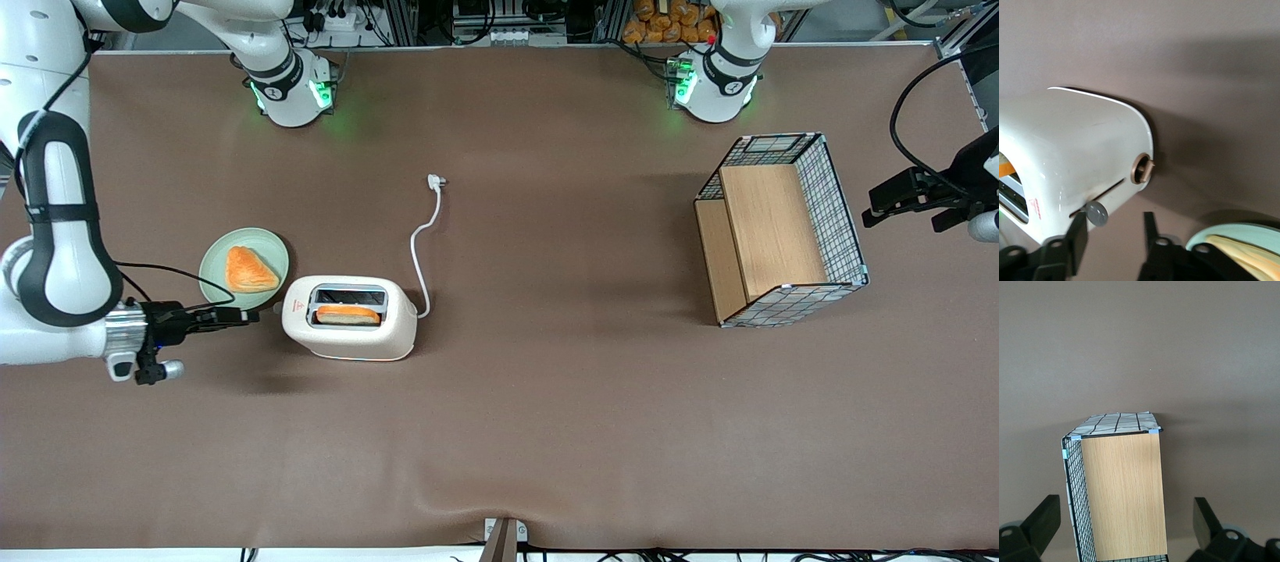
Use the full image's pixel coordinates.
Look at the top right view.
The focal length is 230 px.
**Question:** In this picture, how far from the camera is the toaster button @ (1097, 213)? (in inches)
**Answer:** 7.8 in

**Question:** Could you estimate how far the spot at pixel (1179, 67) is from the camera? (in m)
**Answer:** 0.253 m

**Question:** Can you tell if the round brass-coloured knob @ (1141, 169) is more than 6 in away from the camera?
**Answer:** Yep

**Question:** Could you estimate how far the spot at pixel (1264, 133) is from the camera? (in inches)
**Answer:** 8.9 in

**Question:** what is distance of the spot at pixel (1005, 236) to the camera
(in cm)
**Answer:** 88.1 cm

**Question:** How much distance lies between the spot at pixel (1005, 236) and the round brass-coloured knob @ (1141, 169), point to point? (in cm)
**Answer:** 89.0 cm

